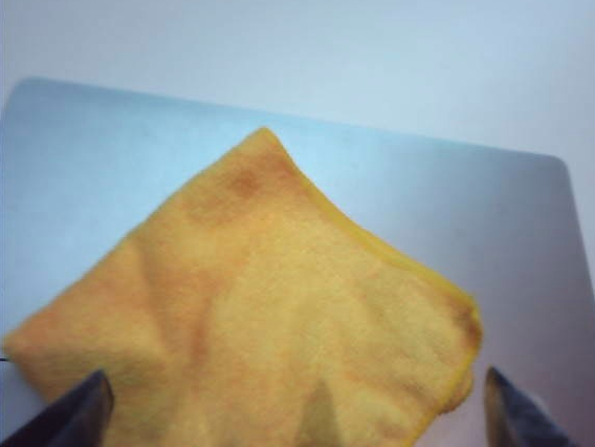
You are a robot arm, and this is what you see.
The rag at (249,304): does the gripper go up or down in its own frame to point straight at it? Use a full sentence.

For pointing at the rag at (249,304), the required vertical shift in gripper coordinates is down.

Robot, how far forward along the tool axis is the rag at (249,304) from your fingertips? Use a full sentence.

The fingertips would draw even with the rag at (249,304) after a forward move of 3.4 inches.

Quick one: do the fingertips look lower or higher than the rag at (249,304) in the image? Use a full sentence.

The fingertips are lower in the image.

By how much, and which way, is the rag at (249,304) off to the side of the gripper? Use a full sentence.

The left/right displacement of the rag at (249,304) relative to the tool tip is 1.2 inches to the left.

